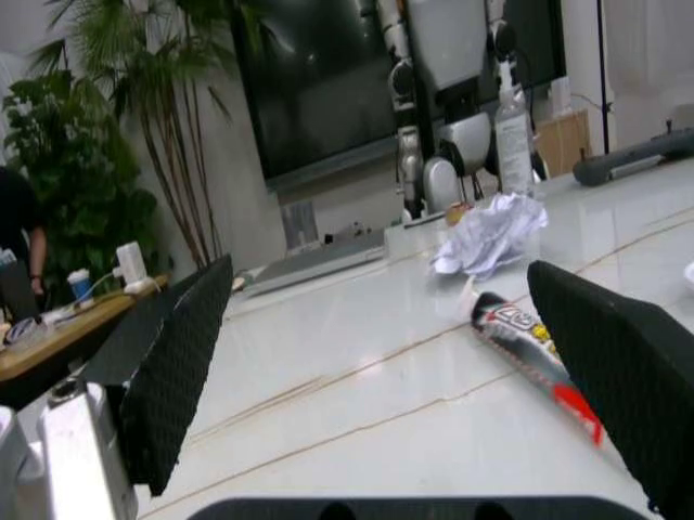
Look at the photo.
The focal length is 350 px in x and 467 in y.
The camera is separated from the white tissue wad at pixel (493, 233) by 48.4 centimeters.
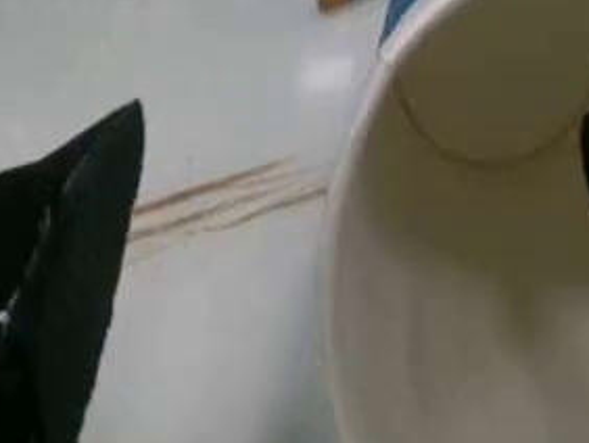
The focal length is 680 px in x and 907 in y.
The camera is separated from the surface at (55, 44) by 32.1 centimeters.
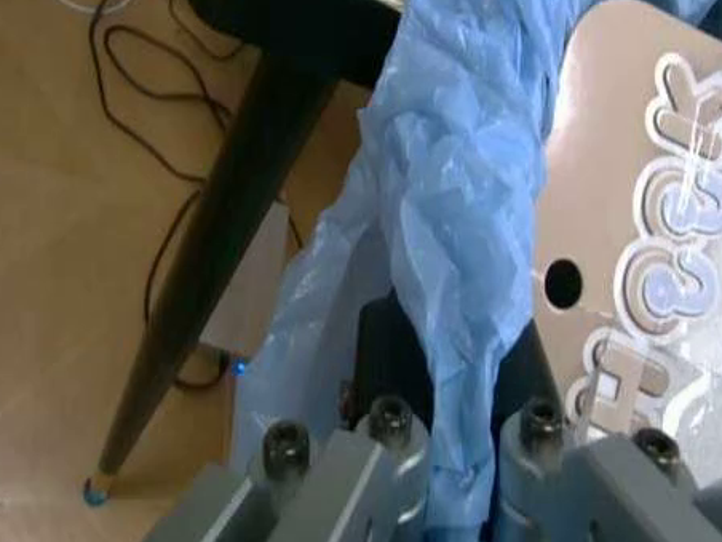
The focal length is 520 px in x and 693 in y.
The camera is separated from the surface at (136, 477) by 77.3 centimeters.
